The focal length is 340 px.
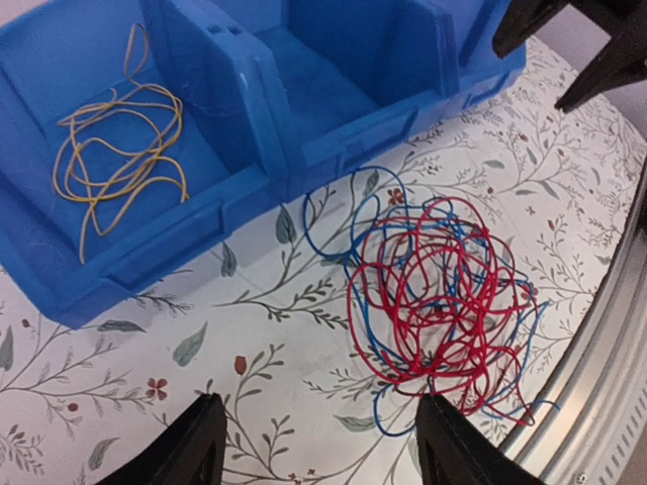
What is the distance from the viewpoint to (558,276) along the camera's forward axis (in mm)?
245

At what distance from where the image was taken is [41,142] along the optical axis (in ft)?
0.719

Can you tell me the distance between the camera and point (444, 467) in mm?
72

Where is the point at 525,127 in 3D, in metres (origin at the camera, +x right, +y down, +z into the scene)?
(0.229, -0.124, 0.327)

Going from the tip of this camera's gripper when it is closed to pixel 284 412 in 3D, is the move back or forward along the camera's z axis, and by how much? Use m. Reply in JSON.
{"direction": "forward", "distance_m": 0.088}

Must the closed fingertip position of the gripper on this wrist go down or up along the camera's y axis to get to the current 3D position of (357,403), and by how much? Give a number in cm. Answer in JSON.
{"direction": "down", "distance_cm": 4.7}

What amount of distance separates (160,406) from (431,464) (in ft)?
0.525

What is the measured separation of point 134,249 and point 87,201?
0.107 meters

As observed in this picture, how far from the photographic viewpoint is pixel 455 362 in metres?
0.203

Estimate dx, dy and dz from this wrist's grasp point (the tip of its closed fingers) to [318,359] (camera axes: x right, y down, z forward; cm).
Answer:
(-0.1, 2.1, 10.5)

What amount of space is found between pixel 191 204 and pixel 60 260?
0.092 meters

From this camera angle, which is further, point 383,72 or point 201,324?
point 383,72

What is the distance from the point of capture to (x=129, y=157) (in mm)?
237

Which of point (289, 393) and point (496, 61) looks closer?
point (289, 393)

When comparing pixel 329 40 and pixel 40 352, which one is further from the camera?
pixel 329 40

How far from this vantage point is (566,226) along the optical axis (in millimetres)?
271

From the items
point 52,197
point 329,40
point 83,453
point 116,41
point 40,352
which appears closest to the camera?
point 83,453

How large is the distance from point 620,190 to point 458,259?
29.5cm

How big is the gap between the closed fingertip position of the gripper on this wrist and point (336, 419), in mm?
105

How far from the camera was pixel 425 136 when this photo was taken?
29.3cm

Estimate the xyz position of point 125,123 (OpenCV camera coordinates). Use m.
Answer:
(-0.167, -0.098, 0.252)

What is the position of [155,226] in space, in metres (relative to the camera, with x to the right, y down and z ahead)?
(-0.083, -0.006, 0.160)

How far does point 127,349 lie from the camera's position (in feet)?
0.604

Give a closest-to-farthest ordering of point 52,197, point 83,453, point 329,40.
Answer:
point 83,453 < point 52,197 < point 329,40

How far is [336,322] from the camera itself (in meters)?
0.210

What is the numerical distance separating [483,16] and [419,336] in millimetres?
334

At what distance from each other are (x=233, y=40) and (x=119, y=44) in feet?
0.626
